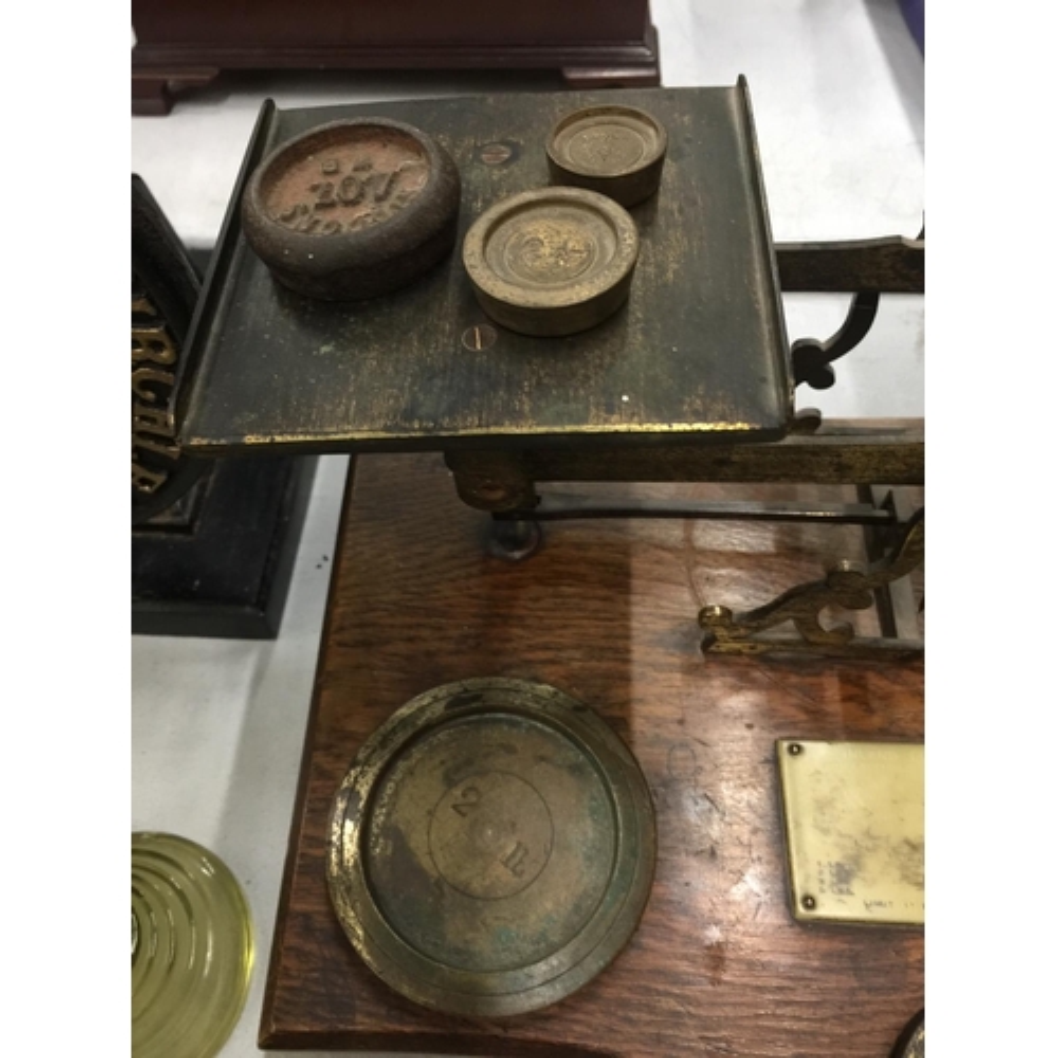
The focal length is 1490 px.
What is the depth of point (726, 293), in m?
0.373
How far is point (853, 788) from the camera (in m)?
0.422
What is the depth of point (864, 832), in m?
0.415
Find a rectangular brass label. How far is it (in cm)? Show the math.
Position in the image: (853, 830)
Endpoints: (841, 743), (870, 921)
Apparent span = sqrt((870 - 841)**2 + (921 - 743)**2) = 180 px
Real span ~ 5.0 cm
Depth = focal length * real span / apparent span = 1490 * 5.0 / 180 = 41.4 cm
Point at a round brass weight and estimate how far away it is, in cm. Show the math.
Position in the image: (489, 849)
Endpoints: (426, 1006), (557, 692)
Apparent span = sqrt((557 - 426)**2 + (1006 - 692)**2) = 340 px
Real span ~ 9.4 cm
Depth = focal length * real span / apparent span = 1490 * 9.4 / 340 = 41.2 cm
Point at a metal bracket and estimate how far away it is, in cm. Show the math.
Position in the image: (815, 602)
Endpoints: (703, 650), (921, 563)
Apparent span = sqrt((921 - 703)**2 + (650 - 563)**2) = 235 px
Real span ~ 6.7 cm
Depth = focal length * real span / apparent span = 1490 * 6.7 / 235 = 42.5 cm
